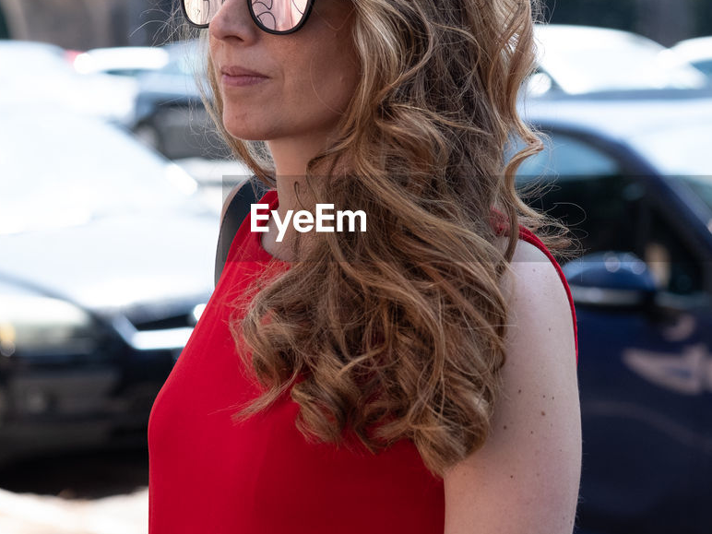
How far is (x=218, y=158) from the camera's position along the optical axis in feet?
8.22

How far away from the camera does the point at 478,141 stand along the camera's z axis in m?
1.61

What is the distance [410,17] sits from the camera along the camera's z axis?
5.17 feet

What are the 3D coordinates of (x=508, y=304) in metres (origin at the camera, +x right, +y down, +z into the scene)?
(0.15, 0.04, 1.47)

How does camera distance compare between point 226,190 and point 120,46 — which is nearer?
point 226,190

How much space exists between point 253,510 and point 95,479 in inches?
189

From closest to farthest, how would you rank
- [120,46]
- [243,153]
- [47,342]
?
[243,153] < [47,342] < [120,46]

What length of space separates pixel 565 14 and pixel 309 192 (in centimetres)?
3005

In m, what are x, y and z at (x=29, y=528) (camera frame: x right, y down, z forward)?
(-1.14, 0.91, 5.16)

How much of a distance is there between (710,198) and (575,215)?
518 mm

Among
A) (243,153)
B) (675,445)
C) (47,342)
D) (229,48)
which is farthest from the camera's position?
(47,342)

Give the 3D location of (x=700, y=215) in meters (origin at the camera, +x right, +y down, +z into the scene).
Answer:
(1.05, -0.16, 4.44)

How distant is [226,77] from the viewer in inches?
67.7

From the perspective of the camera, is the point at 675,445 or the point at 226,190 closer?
the point at 226,190

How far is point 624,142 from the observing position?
4.75 m

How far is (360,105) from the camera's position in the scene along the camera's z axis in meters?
1.58

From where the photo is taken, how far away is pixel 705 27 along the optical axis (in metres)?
33.7

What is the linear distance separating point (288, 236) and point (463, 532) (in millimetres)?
497

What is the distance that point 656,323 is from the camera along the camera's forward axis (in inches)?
174

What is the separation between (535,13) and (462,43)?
416mm

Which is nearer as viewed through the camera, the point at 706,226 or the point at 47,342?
the point at 706,226

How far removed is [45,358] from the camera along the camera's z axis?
5705mm

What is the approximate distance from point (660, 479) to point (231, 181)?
2275 mm
